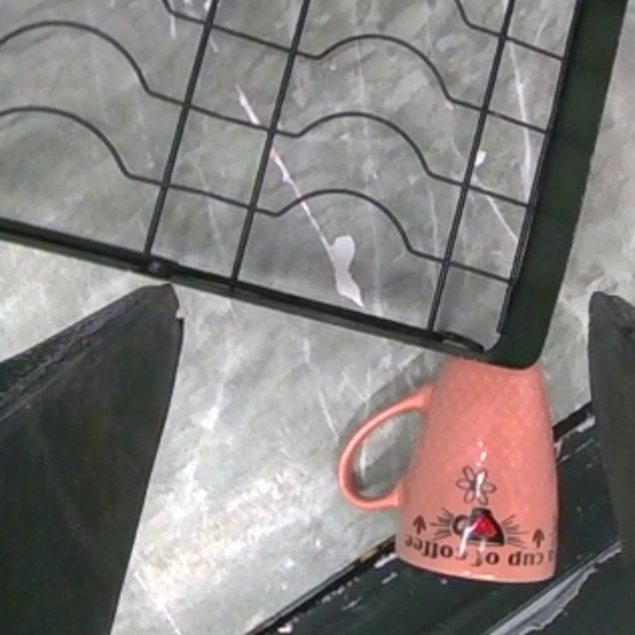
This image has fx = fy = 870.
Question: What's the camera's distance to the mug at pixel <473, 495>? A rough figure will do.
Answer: 353 millimetres

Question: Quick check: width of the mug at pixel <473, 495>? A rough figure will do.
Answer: 99 millimetres

